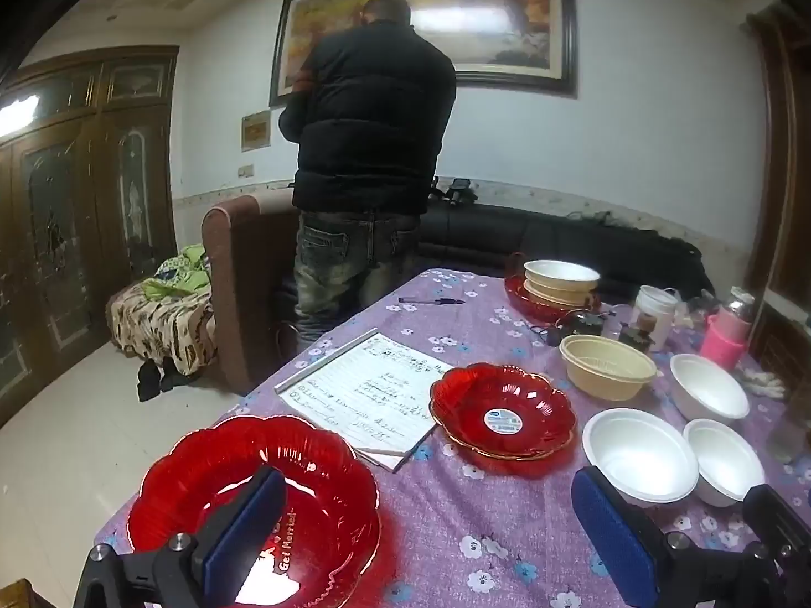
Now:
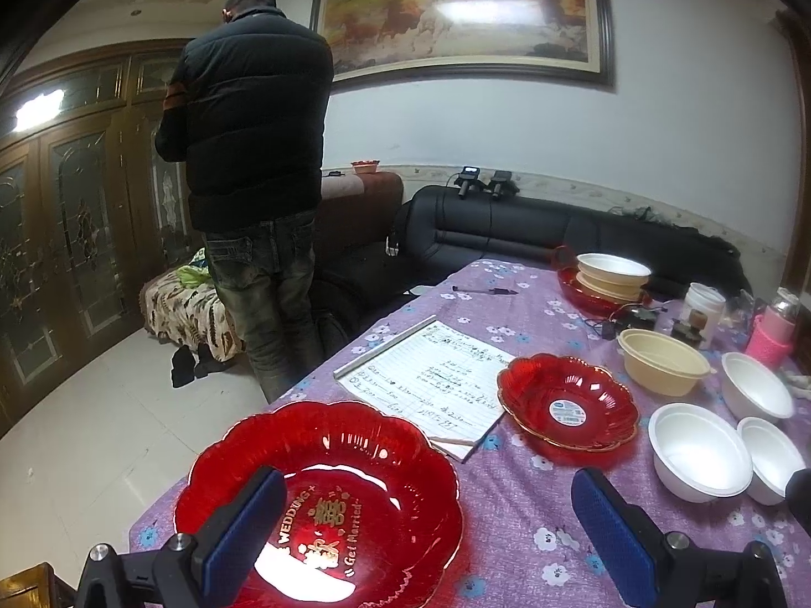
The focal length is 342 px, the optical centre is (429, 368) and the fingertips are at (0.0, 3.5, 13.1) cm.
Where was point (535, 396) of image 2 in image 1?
[471, 406]
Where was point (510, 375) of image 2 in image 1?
[445, 386]
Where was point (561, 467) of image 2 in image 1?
[492, 475]
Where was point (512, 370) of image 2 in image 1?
[447, 381]
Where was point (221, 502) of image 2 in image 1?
[170, 512]
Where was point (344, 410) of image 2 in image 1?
[279, 424]
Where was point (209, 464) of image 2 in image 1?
[157, 477]
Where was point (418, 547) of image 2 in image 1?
[341, 554]
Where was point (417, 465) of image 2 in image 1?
[343, 476]
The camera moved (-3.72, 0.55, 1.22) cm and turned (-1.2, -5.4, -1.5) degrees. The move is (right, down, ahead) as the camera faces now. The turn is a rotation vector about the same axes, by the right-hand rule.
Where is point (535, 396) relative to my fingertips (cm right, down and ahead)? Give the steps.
In image 1: (471, 406)
Lens distortion: too large to triangulate
Estimated depth ≈ 37.2 cm
Right of the camera ≈ 12.0 cm
Down from the camera ≈ 3.2 cm
From the fingertips = (right, down, depth) - fingertips = (12.0, 3.2, 37.2) - (0.0, 3.5, 13.1) = (12.0, -0.3, 24.1) cm
Would the fingertips close on that exact spot? no
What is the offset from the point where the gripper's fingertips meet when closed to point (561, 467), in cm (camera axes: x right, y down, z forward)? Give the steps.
In image 1: (492, 475)
Lens distortion: too large to triangulate
Estimated depth ≈ 29.6 cm
Right of the camera ≈ 12.4 cm
Down from the camera ≈ 9.3 cm
From the fingertips = (right, down, depth) - fingertips = (12.4, 9.3, 29.6) - (0.0, 3.5, 13.1) = (12.4, 5.8, 16.5) cm
Would the fingertips close on that exact spot? no
